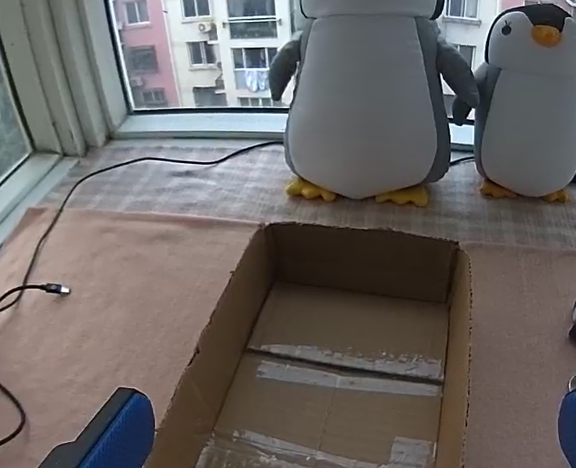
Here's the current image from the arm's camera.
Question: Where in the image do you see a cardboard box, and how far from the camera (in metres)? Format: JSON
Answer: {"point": [461, 325], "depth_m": 0.311}

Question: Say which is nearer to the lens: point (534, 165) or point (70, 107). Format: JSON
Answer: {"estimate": "point (534, 165)"}

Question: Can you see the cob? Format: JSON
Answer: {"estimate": false}

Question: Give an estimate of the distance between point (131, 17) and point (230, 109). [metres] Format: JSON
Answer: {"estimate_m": 0.202}

